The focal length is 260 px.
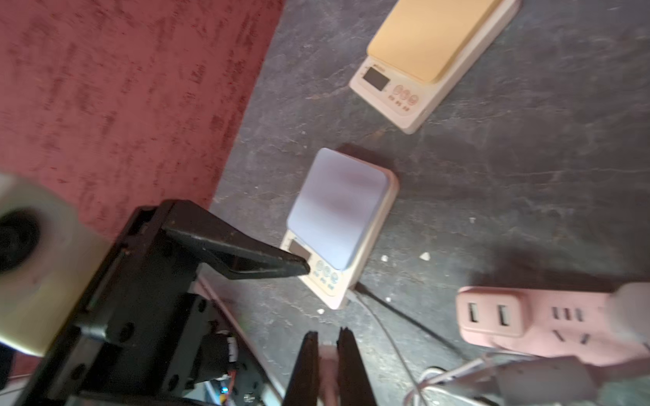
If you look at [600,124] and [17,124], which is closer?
[600,124]

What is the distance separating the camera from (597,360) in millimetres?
179

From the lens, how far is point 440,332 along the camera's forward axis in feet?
0.86

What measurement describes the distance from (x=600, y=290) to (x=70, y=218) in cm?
33.0

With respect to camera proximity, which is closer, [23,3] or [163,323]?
[163,323]

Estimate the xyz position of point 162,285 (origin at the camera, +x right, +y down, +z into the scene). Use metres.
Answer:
(-0.089, 0.042, 0.142)

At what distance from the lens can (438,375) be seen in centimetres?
25.0

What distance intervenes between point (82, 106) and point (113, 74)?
7.7 cm

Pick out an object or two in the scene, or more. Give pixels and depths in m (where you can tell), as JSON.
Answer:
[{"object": "electronic scale", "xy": [339, 218], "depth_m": 0.329}, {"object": "tan-topped scale", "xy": [436, 29], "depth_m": 0.304}, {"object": "pale cable", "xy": [328, 364]}]

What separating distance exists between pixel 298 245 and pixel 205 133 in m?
0.41

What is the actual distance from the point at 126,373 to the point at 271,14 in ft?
2.44

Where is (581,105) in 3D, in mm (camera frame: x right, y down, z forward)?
(229, -81, 235)

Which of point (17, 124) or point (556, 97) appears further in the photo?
point (17, 124)

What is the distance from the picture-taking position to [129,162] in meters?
0.53

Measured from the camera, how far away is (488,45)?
294 mm

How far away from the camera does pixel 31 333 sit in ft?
0.37

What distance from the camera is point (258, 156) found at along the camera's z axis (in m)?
0.54

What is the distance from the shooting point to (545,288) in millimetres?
223
